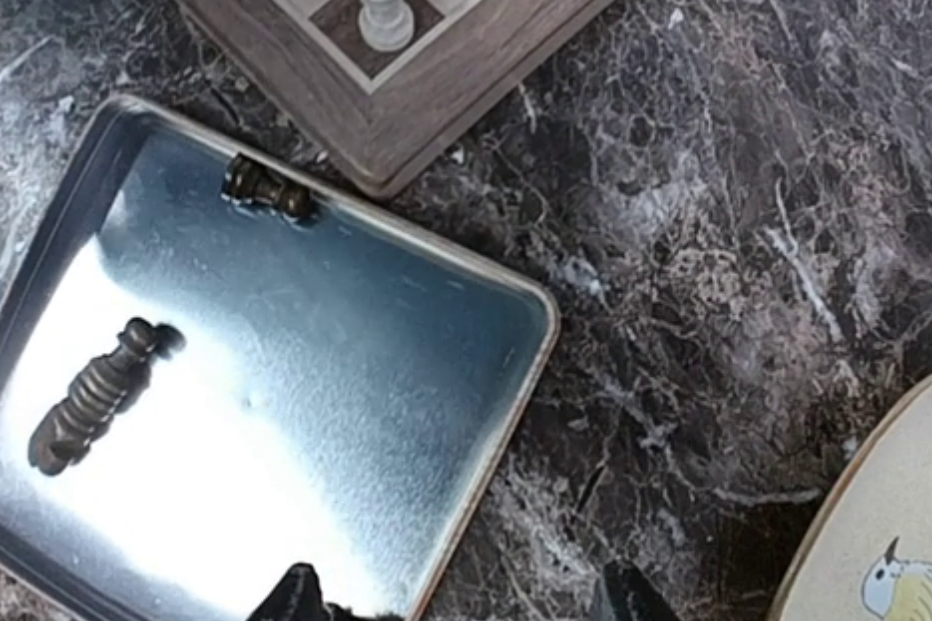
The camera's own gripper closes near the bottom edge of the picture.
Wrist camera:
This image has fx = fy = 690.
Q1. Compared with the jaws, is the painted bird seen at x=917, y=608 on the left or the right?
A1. Right

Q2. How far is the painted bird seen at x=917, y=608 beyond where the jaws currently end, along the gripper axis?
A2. ~2.1 inches

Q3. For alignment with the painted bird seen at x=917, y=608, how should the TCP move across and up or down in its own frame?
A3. Right: 6.7 inches, then down: 4.5 inches

